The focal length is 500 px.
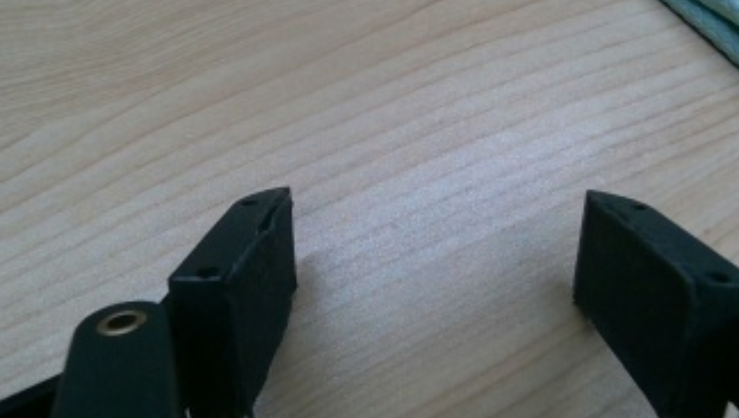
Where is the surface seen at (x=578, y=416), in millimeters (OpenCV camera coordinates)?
(40, 39, 93)

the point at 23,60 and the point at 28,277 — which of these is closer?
the point at 28,277

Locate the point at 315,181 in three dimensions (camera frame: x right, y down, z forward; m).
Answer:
(-0.013, -0.007, 0.121)

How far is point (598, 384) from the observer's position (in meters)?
0.096

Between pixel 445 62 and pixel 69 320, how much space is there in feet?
0.366

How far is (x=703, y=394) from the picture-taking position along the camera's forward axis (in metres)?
0.065

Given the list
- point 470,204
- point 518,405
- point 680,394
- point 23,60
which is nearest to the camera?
point 680,394

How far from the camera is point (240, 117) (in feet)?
0.430

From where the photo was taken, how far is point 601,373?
0.318 ft

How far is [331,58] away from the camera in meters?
0.141

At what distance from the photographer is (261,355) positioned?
75mm

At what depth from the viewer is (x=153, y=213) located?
4.63 inches

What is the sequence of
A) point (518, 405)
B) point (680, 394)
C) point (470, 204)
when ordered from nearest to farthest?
point (680, 394) < point (518, 405) < point (470, 204)

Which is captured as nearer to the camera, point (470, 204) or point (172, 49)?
point (470, 204)

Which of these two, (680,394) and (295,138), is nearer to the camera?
(680,394)

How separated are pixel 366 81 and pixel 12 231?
9.3 centimetres

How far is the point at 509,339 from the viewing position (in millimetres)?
101

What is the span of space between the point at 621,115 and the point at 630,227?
2.54 inches

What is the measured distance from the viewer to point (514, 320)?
0.103 meters

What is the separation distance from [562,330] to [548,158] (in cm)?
4.3

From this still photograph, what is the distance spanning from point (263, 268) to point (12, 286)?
0.230ft

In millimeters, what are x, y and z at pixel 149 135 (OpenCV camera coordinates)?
(-57, -19, 129)

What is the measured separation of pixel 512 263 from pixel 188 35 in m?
0.113
